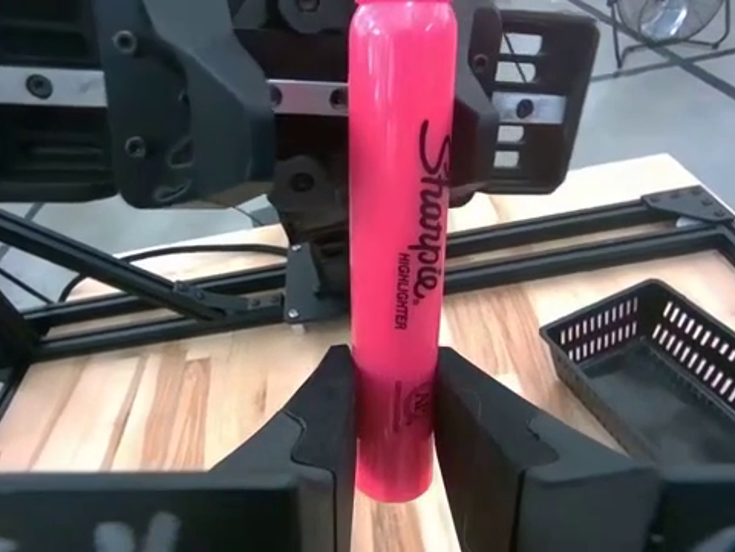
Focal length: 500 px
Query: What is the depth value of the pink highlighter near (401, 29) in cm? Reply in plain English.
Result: It's about 7.2 centimetres away.
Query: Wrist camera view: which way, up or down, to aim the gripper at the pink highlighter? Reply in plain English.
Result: Camera frame says up.
